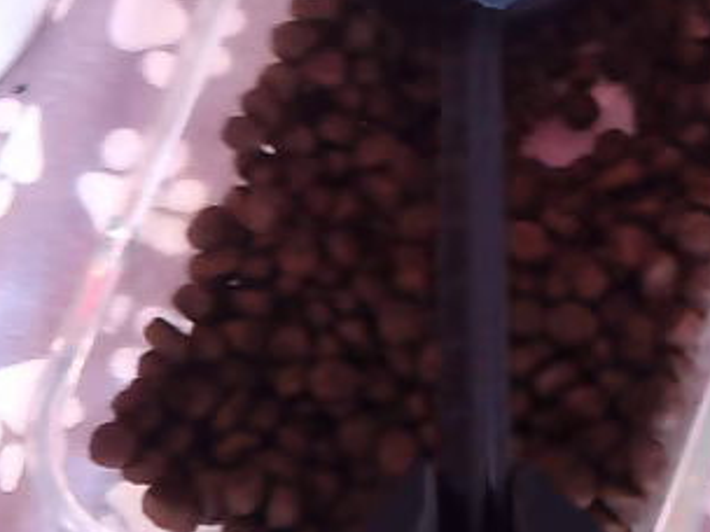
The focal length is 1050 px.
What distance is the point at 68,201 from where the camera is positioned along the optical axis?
27.7 cm

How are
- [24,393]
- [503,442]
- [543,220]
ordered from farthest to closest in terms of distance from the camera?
[24,393]
[543,220]
[503,442]

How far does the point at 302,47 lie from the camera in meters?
0.223

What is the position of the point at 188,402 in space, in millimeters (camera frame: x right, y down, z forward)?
(-33, 27, 212)

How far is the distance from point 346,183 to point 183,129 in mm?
67

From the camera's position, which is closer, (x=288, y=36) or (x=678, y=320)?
(x=678, y=320)

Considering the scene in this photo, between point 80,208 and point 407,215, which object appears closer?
point 407,215

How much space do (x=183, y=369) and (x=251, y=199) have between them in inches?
1.46

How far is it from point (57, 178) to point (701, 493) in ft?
0.574

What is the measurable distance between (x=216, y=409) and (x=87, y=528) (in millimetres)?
68

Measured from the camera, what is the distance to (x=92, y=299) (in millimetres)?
271

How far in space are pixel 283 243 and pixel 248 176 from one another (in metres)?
0.016

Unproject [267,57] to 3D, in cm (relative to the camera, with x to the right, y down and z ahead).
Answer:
(-2.2, -5.3, 27.1)

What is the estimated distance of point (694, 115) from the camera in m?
0.201

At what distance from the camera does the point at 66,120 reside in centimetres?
28.0

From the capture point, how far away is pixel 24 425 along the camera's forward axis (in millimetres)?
270

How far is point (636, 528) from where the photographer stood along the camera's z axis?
0.575ft

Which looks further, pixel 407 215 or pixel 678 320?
pixel 407 215

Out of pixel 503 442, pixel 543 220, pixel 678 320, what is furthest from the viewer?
pixel 543 220

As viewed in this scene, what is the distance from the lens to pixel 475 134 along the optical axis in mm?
150

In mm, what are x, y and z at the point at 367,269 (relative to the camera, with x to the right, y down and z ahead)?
(3, 1, 219)

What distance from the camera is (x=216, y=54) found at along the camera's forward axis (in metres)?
0.275
